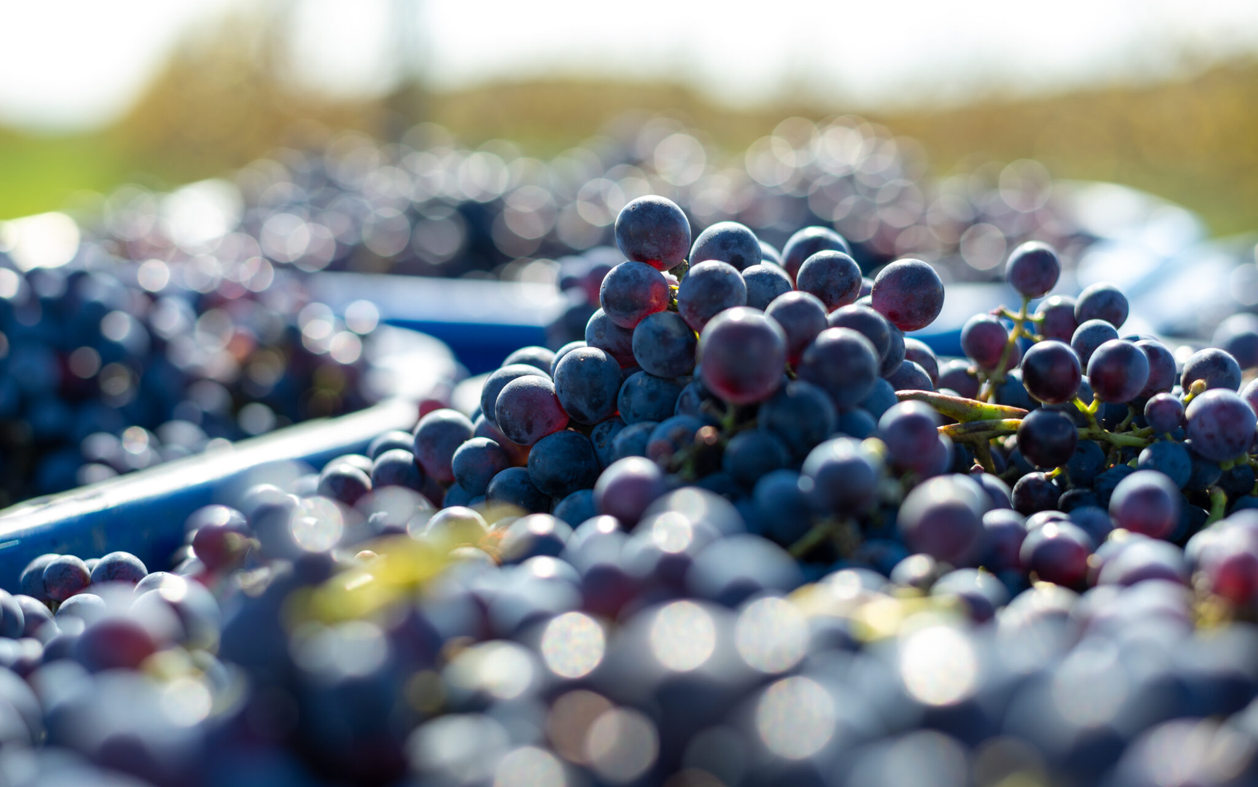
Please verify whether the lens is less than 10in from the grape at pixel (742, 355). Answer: yes
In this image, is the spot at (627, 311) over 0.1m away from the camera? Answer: yes
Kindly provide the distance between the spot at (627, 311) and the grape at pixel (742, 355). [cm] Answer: Estimated: 4.6cm.
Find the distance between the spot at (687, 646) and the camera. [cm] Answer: 16.9cm or so.
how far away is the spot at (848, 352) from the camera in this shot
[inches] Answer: I'd say 8.6in.
